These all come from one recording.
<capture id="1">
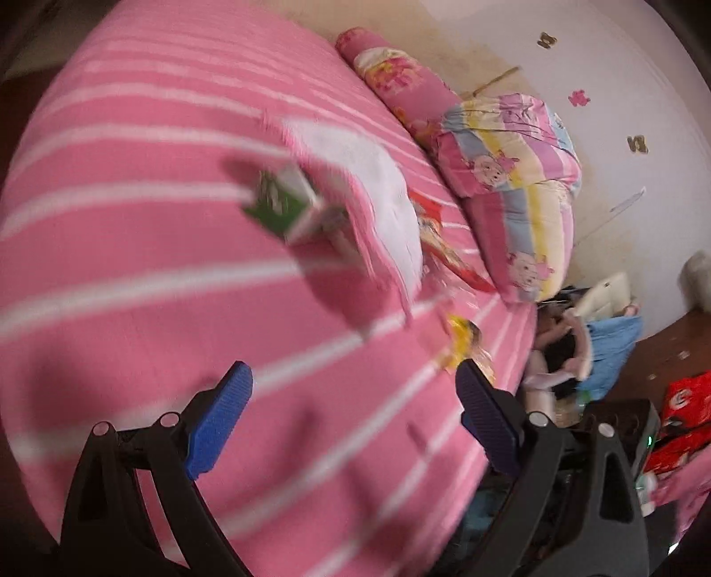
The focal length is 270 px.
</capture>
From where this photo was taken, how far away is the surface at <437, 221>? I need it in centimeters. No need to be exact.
42
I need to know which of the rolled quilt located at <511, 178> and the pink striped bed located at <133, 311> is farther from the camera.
rolled quilt
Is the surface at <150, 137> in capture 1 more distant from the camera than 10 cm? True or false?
true
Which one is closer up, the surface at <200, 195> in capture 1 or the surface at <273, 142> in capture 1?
surface at <200, 195> in capture 1
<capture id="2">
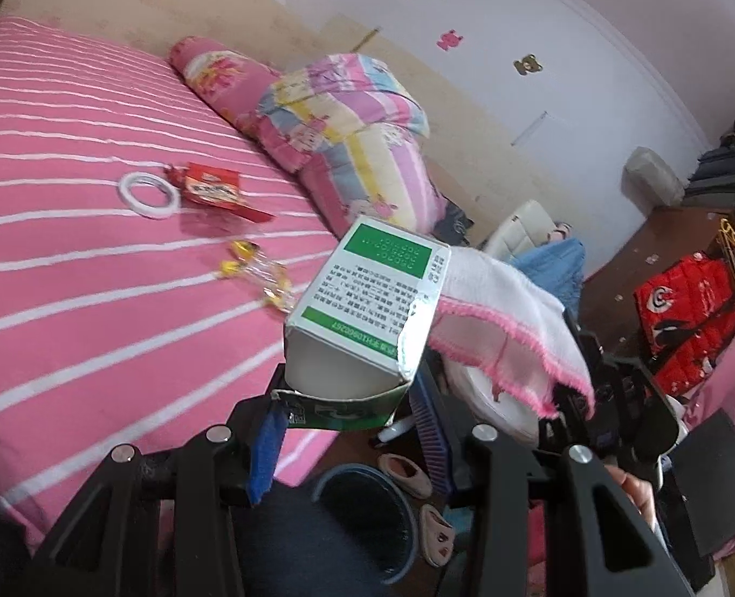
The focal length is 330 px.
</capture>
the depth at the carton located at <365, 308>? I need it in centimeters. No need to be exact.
10
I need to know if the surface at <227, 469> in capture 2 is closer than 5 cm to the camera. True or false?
false
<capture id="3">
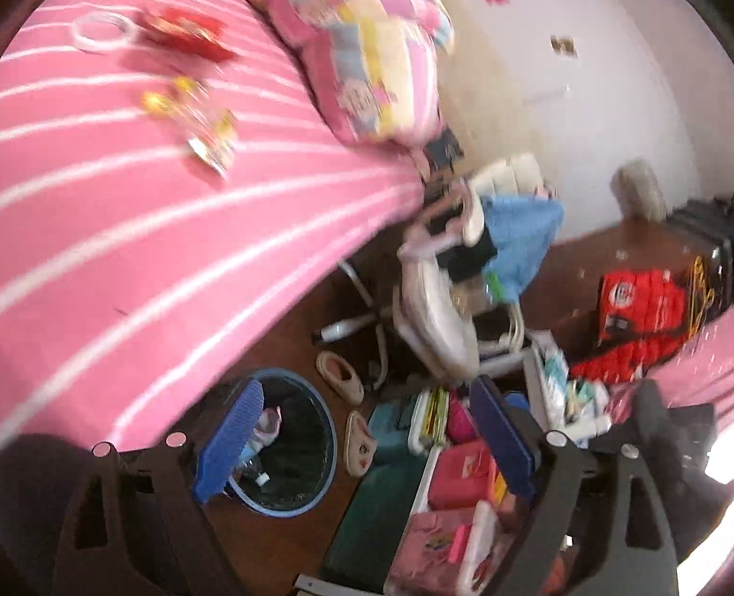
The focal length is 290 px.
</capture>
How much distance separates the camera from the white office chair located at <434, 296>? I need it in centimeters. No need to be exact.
84
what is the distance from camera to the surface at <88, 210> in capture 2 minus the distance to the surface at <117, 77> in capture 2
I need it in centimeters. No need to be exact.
-25
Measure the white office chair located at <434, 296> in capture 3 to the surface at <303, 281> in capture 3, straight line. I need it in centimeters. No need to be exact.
50
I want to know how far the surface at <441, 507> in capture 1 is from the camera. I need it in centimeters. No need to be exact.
20
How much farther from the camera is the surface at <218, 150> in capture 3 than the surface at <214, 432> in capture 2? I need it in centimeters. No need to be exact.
17
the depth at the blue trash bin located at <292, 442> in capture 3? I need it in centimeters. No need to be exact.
58
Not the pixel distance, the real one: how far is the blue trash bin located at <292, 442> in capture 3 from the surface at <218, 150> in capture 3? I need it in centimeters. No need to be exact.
58
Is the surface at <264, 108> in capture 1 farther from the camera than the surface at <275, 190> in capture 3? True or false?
false
